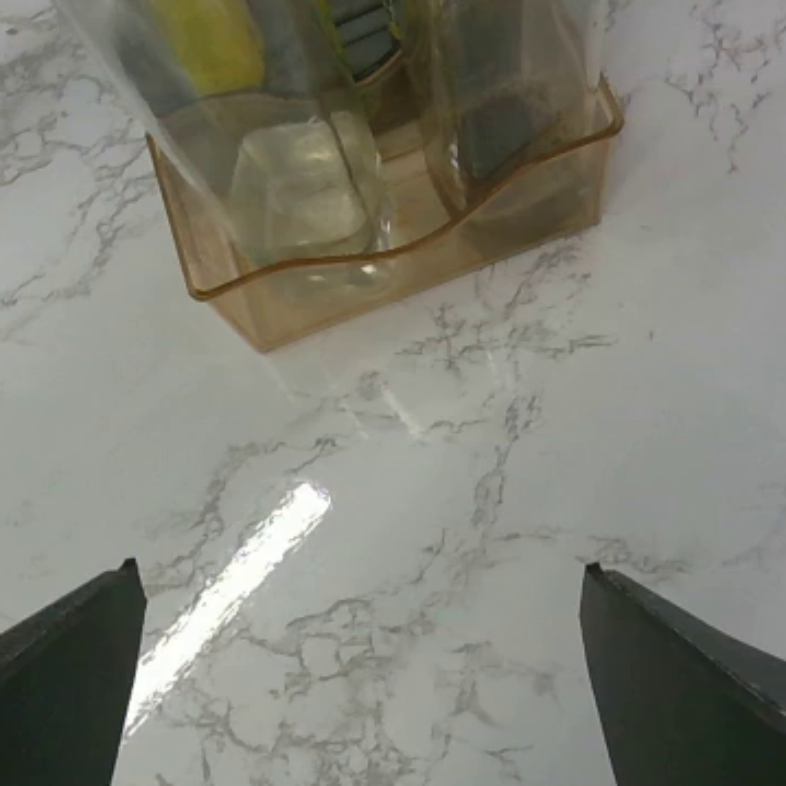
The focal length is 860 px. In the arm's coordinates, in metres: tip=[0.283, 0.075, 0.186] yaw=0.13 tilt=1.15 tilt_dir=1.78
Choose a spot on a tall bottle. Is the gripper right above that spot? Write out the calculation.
Tall bottle: at (281, 180)
Going straight down, the gripper lands at: (451, 666)
Offset right in the picture: about -0.044 m
Offset up in the picture: about 0.156 m
Picture right, in the arm's axes = (cos(yaw), sin(yaw)) = (cos(0.13), sin(0.13)) = (0.992, 0.130)
Picture up, in the arm's axes = (-sin(yaw), cos(yaw)) = (-0.130, 0.992)
Move = offset right * picture right + offset up * picture up = -0.044 * (0.992, 0.130) + 0.156 * (-0.130, 0.992) = (-0.064, 0.149) m
New position = tip + move = (0.283, 0.075) + (-0.064, 0.149) = (0.219, 0.224) m
Length of the move = sqrt((-0.064)^2 + 0.149^2) = 0.162 m
Lined up (within 0.02 m)? 0.162 >= 0.02, so no
